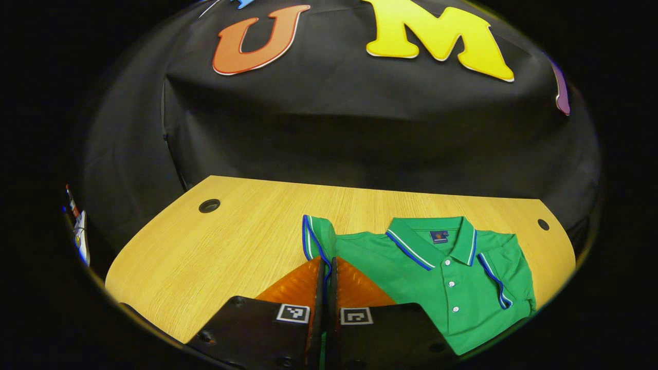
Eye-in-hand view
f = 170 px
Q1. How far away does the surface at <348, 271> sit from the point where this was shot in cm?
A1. 10.1 cm

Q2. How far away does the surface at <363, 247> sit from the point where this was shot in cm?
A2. 20.4 cm

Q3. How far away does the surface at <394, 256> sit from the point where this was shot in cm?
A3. 18.2 cm

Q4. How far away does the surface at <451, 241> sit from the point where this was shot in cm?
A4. 19.3 cm

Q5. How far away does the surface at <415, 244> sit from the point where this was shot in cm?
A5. 19.0 cm

